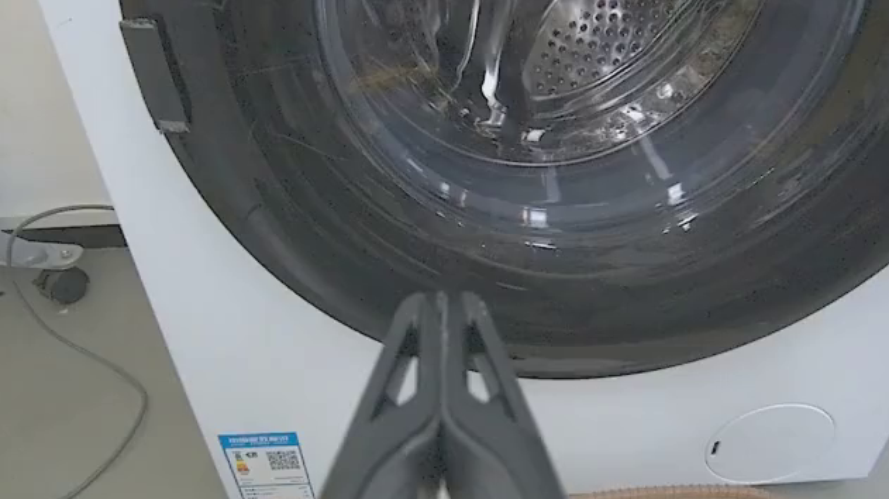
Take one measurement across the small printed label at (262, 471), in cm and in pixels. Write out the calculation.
Real size ≈ 6.8 cm
Edges: (233, 474), (306, 469)
Size in the image = √((306 − 233)² + (474 − 469)²) = 73 px
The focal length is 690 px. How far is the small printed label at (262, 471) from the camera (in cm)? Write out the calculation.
Distance from the camera = focal length × real size ÷ size in the image = 690 × 6.8 ÷ 73 = 64.3 cm
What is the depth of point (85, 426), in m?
0.824
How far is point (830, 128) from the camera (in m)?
0.406
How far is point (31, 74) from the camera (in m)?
0.958
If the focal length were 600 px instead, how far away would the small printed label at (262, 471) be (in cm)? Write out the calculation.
Distance from the camera = focal length × real size ÷ size in the image = 600 × 6.8 ÷ 73 = 55.9 cm
